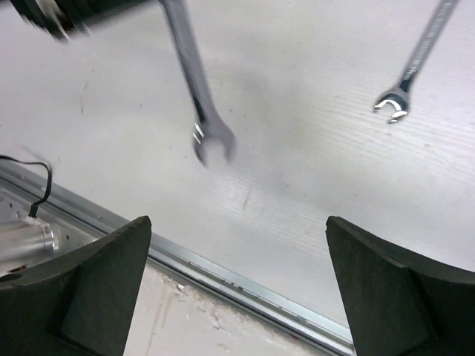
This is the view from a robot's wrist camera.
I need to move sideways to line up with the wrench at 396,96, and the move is 150 mm right.
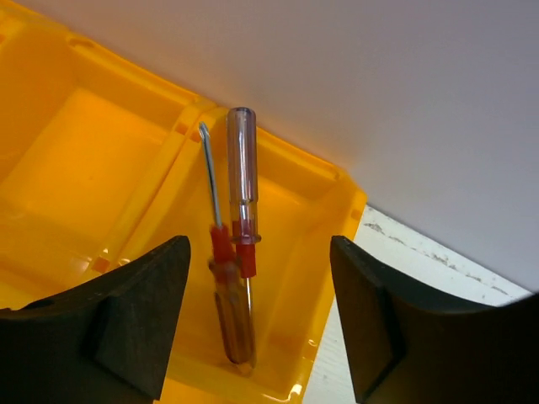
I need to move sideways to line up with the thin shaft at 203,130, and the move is 35 mm left.
